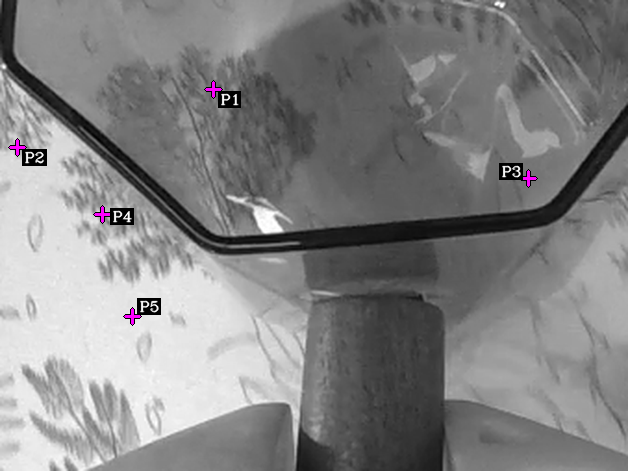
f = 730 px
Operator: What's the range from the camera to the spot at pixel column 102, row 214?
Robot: 179 millimeters
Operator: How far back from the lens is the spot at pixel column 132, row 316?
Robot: 174 millimeters
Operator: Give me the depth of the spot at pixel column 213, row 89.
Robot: 181 millimeters
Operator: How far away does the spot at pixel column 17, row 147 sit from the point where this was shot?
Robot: 186 millimeters
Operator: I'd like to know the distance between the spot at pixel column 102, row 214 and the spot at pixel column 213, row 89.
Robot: 41 millimeters
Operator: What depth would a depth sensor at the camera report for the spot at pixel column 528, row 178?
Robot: 167 millimeters
